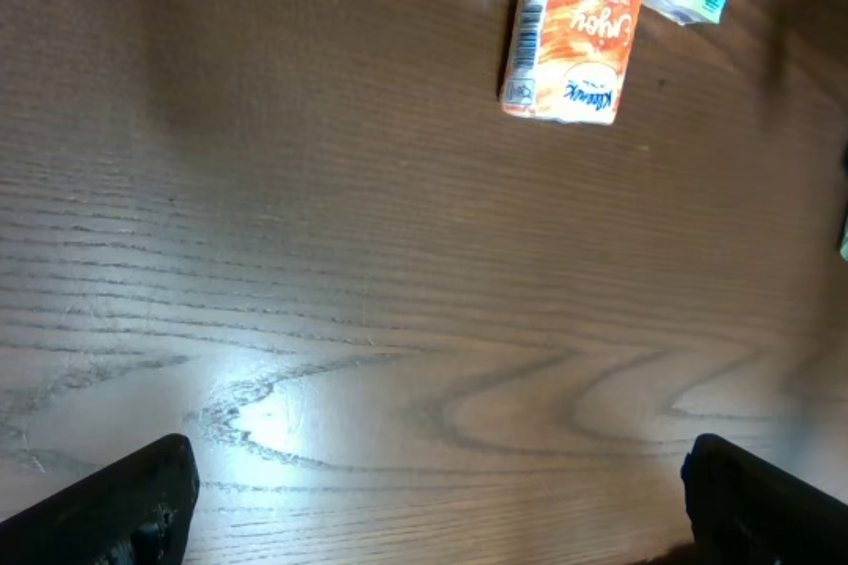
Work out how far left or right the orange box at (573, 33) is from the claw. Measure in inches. Something like 2.4 inches right.
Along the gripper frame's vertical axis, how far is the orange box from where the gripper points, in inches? Roughly 2.9 inches up.
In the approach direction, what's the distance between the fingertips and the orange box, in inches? 6.9 inches or so.
